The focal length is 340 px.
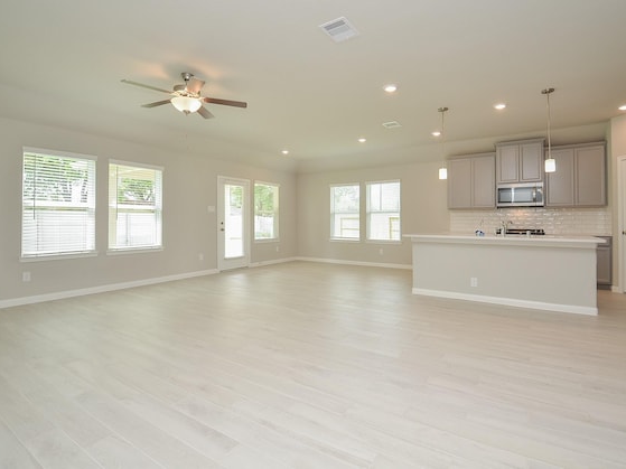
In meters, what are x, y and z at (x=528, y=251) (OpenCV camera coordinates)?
(2.89, 0.23, 4.36)

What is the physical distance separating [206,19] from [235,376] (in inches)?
114

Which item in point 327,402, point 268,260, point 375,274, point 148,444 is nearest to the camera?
point 148,444

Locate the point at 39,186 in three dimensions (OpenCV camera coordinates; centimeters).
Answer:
(-394, -70, 509)

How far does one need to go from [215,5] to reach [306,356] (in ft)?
9.67

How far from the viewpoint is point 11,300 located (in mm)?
4861

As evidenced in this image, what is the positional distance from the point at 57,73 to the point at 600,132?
26.6ft

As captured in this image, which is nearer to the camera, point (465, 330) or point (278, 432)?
point (278, 432)

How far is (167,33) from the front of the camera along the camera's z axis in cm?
305

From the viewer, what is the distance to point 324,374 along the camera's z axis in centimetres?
260

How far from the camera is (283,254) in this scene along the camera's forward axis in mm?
9619

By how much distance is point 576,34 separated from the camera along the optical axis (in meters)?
2.88

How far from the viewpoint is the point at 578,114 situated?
199 inches

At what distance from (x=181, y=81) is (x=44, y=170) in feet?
8.95

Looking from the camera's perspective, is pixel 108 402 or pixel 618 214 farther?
pixel 618 214

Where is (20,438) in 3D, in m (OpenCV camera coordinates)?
(-1.59, 1.11, 1.92)

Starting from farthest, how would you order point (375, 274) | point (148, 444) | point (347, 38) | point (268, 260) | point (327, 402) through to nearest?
point (268, 260), point (375, 274), point (347, 38), point (327, 402), point (148, 444)

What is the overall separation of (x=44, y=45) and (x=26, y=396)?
3096 millimetres

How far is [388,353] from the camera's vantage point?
2989 mm

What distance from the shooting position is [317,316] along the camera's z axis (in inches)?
165

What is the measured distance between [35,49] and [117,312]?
2.99 m

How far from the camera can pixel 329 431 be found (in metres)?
1.89

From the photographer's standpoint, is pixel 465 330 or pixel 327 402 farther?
pixel 465 330
